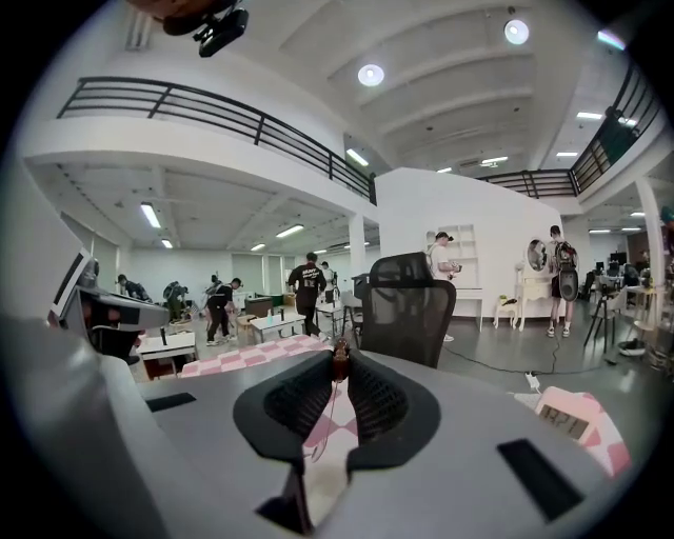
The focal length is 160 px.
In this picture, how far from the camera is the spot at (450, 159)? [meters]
5.68
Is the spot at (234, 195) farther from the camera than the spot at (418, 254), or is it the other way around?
spot at (234, 195)
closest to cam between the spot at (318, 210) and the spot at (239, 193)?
spot at (239, 193)
